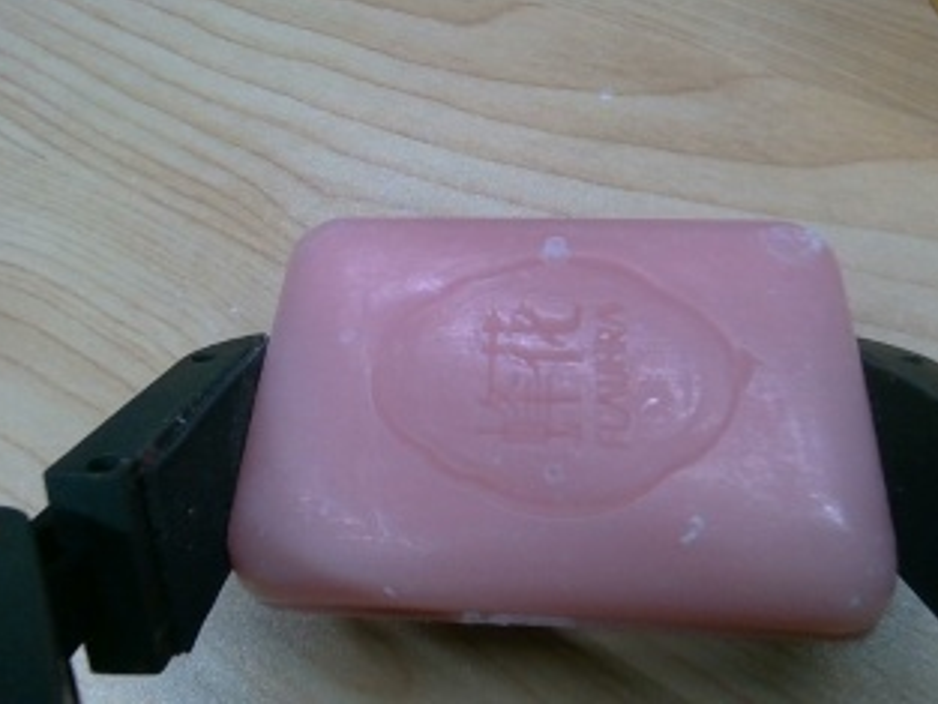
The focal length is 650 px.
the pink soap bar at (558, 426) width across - 4.6 centimeters.
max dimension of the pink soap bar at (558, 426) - 7.0 centimeters.
